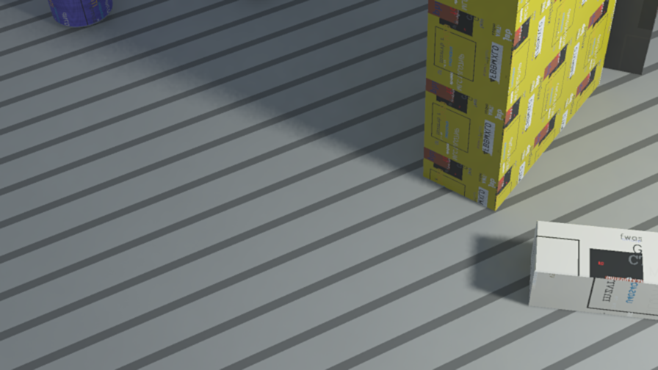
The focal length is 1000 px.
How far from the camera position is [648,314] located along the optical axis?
62.9 centimetres

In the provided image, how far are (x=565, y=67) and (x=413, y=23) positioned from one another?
188mm

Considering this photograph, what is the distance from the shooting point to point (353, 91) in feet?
2.598

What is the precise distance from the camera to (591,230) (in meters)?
0.636

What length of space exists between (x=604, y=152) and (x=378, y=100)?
17.6 cm

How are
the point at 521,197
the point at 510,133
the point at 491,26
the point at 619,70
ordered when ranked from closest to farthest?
1. the point at 491,26
2. the point at 510,133
3. the point at 521,197
4. the point at 619,70

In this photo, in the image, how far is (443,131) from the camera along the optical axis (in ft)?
2.226

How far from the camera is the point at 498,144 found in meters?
0.653

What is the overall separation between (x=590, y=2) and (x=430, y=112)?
0.131m

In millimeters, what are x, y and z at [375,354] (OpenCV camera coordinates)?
(29, 106, 624)

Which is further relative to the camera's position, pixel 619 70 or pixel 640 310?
pixel 619 70

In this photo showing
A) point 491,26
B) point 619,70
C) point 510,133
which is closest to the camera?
point 491,26

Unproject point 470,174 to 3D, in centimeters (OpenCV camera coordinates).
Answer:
(9.8, -0.7, 69.0)

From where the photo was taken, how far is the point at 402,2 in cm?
86.7

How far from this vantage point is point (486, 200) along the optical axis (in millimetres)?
697

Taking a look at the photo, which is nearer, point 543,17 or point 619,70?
point 543,17

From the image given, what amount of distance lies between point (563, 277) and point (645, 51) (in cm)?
24.3

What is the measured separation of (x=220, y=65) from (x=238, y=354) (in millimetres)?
283

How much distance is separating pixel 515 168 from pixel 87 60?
37.1 centimetres

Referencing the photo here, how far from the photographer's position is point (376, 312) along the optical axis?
646mm

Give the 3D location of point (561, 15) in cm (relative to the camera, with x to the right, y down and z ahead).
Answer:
(14.9, -10.8, 63.8)

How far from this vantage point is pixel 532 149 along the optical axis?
71.0 centimetres

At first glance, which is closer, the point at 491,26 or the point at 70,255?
the point at 491,26
